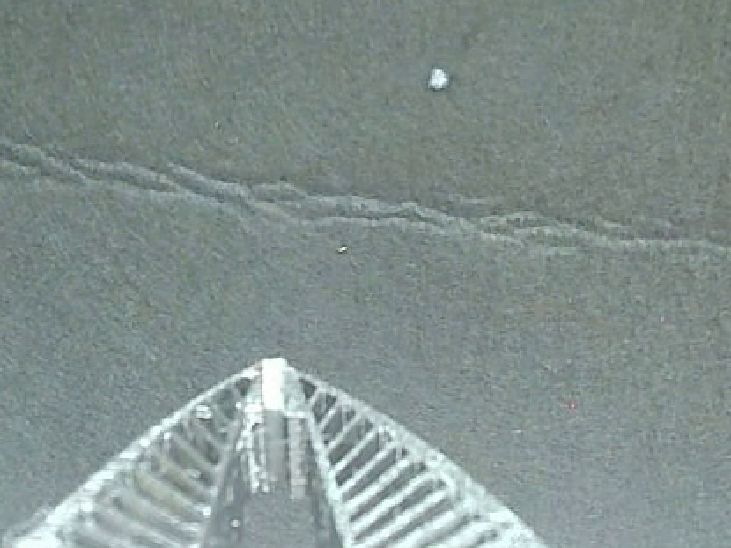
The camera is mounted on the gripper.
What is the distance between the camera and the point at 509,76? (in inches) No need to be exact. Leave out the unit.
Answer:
12
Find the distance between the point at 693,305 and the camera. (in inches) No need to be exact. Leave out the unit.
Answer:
12
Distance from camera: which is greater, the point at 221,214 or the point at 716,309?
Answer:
point at 221,214
